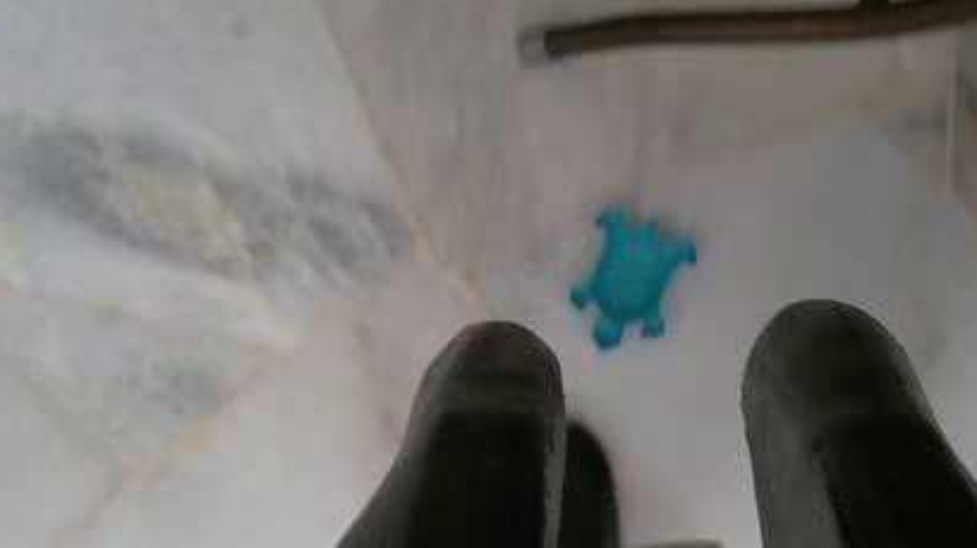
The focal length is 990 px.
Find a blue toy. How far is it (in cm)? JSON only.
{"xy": [635, 271], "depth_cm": 64.9}
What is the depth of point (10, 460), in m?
0.624
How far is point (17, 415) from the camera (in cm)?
62.6
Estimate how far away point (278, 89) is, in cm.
65.1
